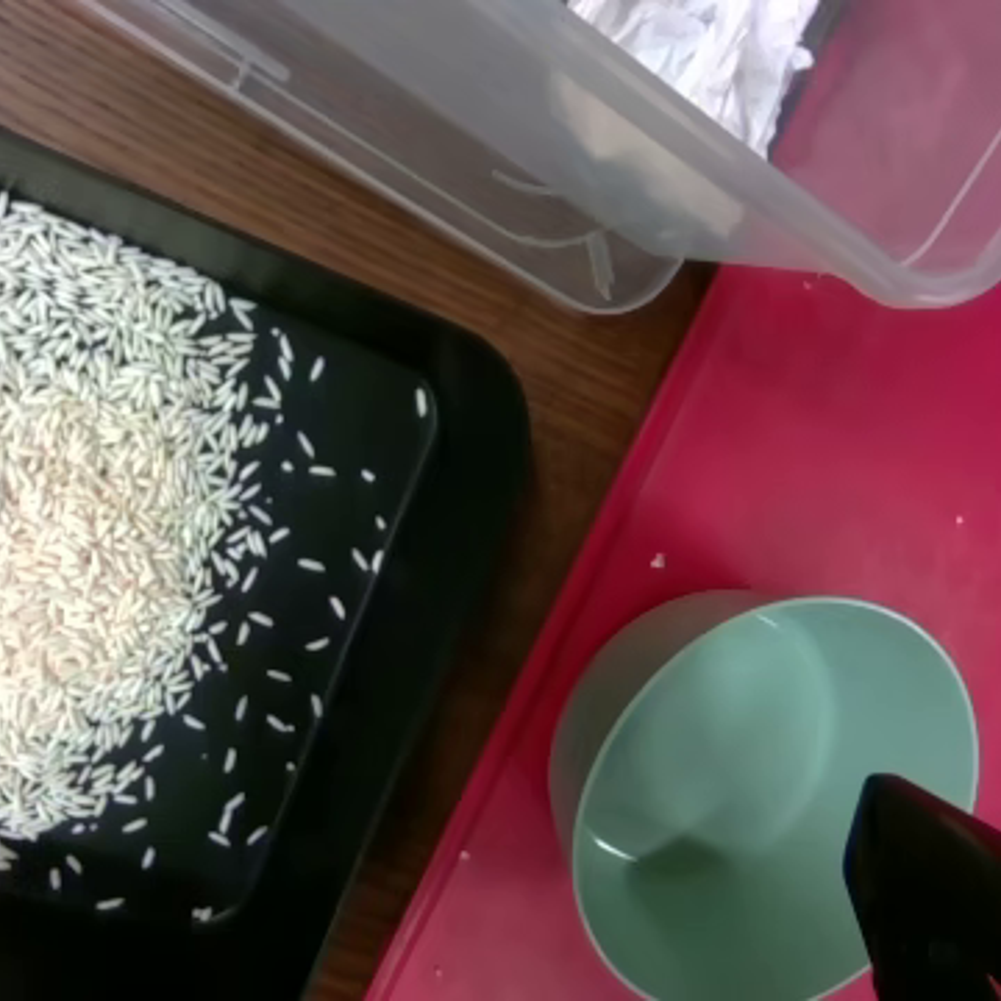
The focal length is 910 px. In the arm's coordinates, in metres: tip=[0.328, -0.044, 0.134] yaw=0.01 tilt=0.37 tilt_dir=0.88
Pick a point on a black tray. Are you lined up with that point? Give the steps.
Black tray: at (451, 462)
Going straight down, the gripper lands at: (278, 538)
Gap right in the image ≈ 0.043 m
Gap up in the image ≈ 0.020 m
Image right, in the arm's axes = (cos(yaw), sin(yaw)) = (cos(0.01), sin(0.01)) = (1.000, 0.010)
Image up, in the arm's axes = (-sin(yaw), cos(yaw)) = (-0.010, 1.000)
Move = gap right × image right + gap up × image up = 0.043 × (1.000, 0.010) + 0.020 × (-0.010, 1.000) = (0.043, 0.020) m
Goal = tip + move = (0.328, -0.044) + (0.043, 0.020) = (0.371, -0.024) m
Length of the move = √(0.043² + 0.020²) = 0.047 m
Lined up (within 0.02 m)? 0.047 ≥ 0.02, so no
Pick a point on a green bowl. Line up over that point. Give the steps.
Green bowl: at (754, 699)
Going straight down, the gripper lands at: (278, 538)
Gap right in the image ≈ 0.143 m
Gap up in the image ≈ -0.055 m
Image right, in the arm's axes = (cos(yaw), sin(yaw)) = (cos(0.01), sin(0.01)) = (1.000, 0.010)
Image up, in the arm's axes = (-sin(yaw), cos(yaw)) = (-0.010, 1.000)
Move = gap right × image right + gap up × image up = 0.143 × (1.000, 0.010) + (-0.055) × (-0.010, 1.000) = (0.144, -0.054) m
Goal = tip + move = (0.328, -0.044) + (0.144, -0.054) = (0.472, -0.098) m
Length of the move = √(0.144² + (-0.054)²) = 0.154 m
Lined up before moving (within 0.02 m)? 0.154 ≥ 0.02, so no
